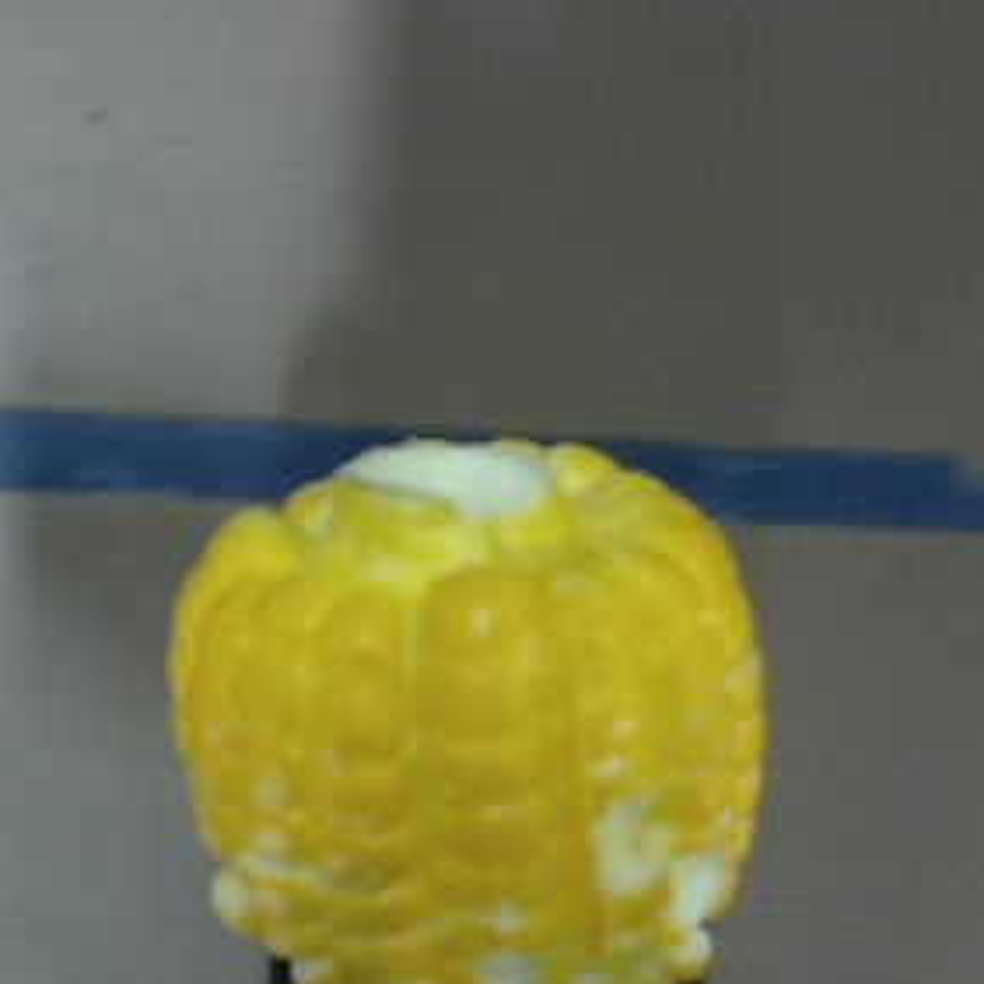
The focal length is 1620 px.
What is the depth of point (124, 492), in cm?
19.4
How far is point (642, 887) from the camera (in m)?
0.141
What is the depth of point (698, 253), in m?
0.193
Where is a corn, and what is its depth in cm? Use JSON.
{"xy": [467, 674], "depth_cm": 13.7}
